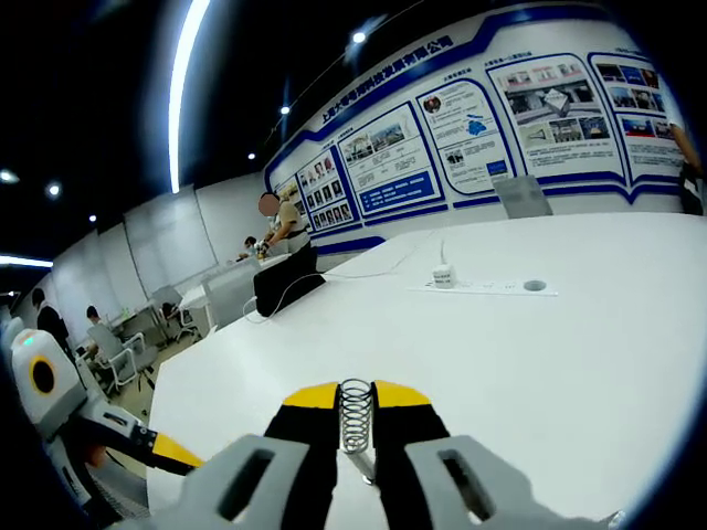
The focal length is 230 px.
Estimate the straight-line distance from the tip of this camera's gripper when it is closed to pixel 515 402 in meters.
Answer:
0.15

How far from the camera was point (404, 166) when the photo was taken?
2221 millimetres

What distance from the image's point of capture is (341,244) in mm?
3581

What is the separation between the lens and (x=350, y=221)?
3.20 meters

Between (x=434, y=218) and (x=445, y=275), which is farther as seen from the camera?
(x=434, y=218)

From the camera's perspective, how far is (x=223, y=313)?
135.6 cm

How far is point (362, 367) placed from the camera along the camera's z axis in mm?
281

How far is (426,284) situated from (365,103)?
256.4 centimetres

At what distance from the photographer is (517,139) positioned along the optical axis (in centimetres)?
131.4

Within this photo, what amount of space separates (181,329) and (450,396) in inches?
171.04

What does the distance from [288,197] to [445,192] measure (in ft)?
9.85

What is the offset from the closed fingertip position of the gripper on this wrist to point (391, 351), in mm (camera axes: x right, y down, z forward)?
(41, 42, 168)

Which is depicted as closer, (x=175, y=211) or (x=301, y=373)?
(x=301, y=373)

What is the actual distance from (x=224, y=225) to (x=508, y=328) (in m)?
4.90

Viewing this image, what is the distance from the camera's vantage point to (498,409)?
5.87 inches

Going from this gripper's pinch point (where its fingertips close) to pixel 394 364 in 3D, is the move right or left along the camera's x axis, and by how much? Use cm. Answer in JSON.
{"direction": "right", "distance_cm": 4.1}

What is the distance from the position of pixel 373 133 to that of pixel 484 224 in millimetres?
2021

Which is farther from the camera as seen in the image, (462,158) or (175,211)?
(175,211)

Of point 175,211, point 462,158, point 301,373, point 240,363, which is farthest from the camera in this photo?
point 175,211

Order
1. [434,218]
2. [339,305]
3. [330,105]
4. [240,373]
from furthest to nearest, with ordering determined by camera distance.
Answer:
1. [330,105]
2. [434,218]
3. [339,305]
4. [240,373]

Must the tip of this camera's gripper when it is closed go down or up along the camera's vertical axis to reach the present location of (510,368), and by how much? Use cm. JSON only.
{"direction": "down", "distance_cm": 3.5}

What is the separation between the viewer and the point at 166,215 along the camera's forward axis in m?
3.23

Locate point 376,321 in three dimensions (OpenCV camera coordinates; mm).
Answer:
(31, 83, 387)

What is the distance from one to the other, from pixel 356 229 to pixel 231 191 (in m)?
2.99

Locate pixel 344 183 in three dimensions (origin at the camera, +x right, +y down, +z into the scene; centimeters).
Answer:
(-18.1, -119.5, 294.6)

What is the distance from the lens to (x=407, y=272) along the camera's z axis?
57.8 centimetres

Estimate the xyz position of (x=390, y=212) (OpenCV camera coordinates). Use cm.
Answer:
(38.5, -71.2, 264.9)
